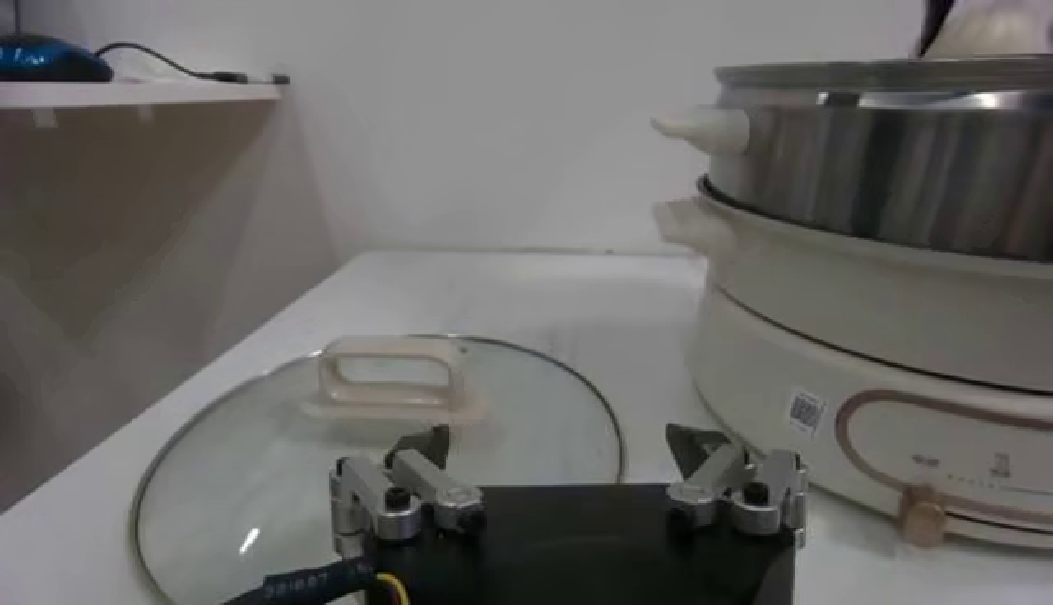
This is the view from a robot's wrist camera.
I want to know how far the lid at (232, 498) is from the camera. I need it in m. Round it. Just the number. 0.30
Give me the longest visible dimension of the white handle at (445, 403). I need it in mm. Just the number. 95
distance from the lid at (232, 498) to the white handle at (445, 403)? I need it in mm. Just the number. 127
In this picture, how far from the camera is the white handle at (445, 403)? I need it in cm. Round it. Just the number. 33
